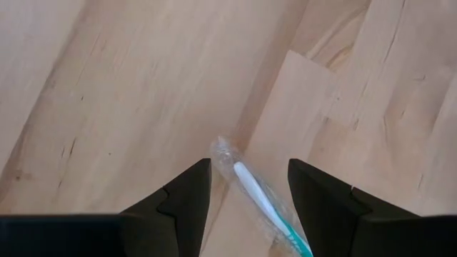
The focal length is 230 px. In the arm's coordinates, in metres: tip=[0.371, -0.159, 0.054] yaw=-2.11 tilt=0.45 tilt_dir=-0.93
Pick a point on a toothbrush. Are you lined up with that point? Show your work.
Toothbrush: pixel (250, 183)
Where the gripper would land: (230, 162)
Offset right in the image ≈ 0.013 m
Offset up in the image ≈ -0.014 m
Image right, in the arm's axes = (cos(yaw), sin(yaw)) = (cos(-2.11), sin(-2.11)) = (-0.513, -0.858)
Image up, in the arm's axes = (-sin(yaw), cos(yaw)) = (0.858, -0.513)
Move = offset right × image right + offset up × image up = 0.013 × (-0.513, -0.858) + (-0.014) × (0.858, -0.513) = (-0.019, -0.004) m
Goal = tip + move = (0.371, -0.159) + (-0.019, -0.004) = (0.352, -0.163) m
Length of the move = √((-0.019)² + (-0.004)²) = 0.019 m
Lined up (within 0.02 m)? 0.019 < 0.02, so yes
